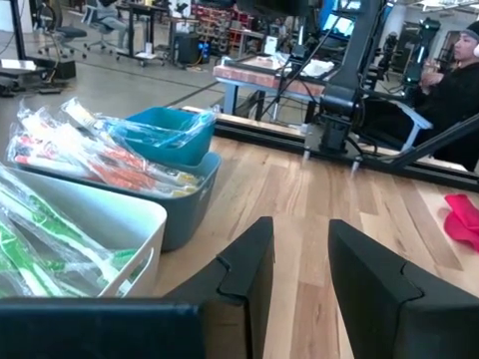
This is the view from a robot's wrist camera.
What lateral correction lines the TCP up with the grey bin near (187, 208)? Give it in centimetres. Digits only. Use signs: + is left. +10.0
What forward advance puts the fingertips level with the grey bin near (187, 208)? Give it in centimetres. Digits only. 21.3
